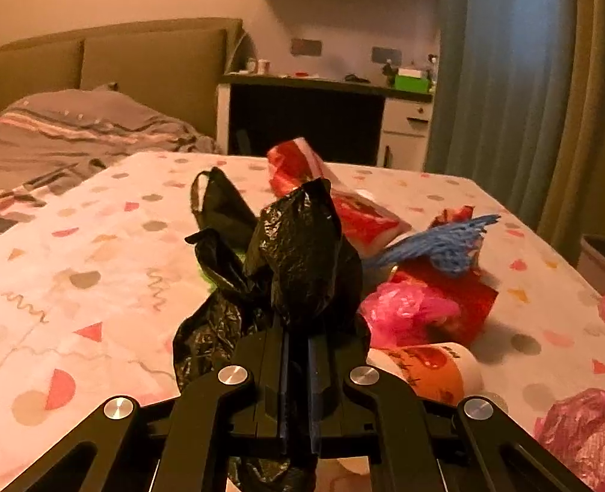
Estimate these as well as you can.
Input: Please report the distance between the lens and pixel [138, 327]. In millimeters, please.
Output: Approximately 264 mm.
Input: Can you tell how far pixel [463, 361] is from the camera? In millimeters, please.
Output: Somewhere near 187 mm.
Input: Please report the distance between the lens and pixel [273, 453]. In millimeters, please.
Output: Pixel [273, 453] sits about 67 mm away.
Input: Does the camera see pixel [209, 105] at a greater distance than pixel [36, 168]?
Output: yes
